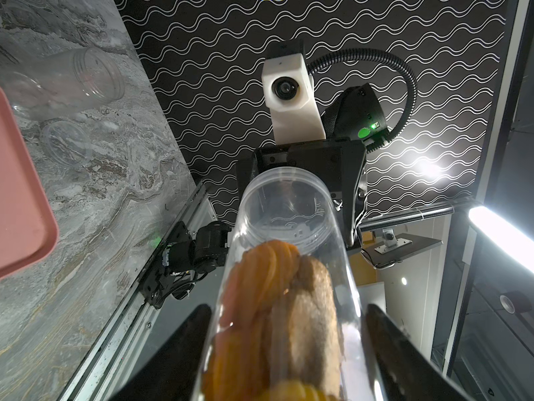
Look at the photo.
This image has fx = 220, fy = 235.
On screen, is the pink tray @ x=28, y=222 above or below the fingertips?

Above.

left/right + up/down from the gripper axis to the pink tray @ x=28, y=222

Left by 12.6 inches; down by 2.7 inches.

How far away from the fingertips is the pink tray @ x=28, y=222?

14.5 inches.

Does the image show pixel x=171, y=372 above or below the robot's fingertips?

Below.

